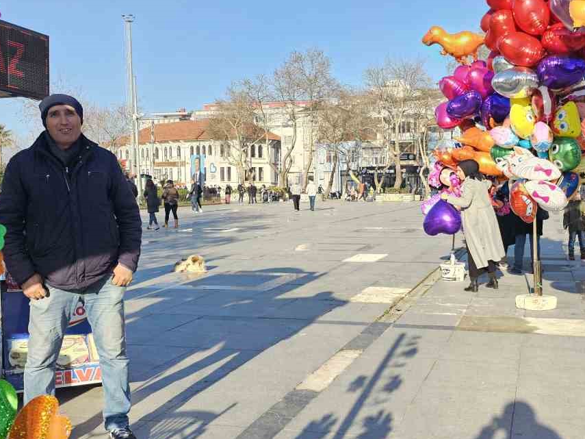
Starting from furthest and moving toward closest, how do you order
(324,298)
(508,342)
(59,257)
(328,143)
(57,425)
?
(328,143)
(324,298)
(508,342)
(59,257)
(57,425)

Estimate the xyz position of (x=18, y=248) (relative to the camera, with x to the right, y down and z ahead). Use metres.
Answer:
(-1.40, 0.15, 3.48)

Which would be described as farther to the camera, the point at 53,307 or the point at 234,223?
the point at 234,223

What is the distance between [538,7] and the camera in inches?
267

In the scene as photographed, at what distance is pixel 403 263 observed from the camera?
1153 cm

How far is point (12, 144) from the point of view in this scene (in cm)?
7313

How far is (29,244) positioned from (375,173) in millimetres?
64623

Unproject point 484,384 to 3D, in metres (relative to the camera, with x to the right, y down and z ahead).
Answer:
(1.40, 1.20, 4.68)

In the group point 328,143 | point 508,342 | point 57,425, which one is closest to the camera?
point 57,425

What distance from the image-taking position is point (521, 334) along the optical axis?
615 cm

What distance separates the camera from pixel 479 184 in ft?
27.0

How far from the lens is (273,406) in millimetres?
4461

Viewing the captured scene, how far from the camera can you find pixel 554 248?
1339 cm

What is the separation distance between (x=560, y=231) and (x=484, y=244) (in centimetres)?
1001

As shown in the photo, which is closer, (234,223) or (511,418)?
(511,418)

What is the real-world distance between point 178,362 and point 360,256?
735 cm

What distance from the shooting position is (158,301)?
8.45 meters

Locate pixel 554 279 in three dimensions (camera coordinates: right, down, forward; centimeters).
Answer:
(385, 88, 938)

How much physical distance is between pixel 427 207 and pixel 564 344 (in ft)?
11.7

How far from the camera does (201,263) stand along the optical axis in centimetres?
1076

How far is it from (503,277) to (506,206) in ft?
4.92

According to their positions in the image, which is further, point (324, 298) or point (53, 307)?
point (324, 298)

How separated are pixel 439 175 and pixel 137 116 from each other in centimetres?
3007
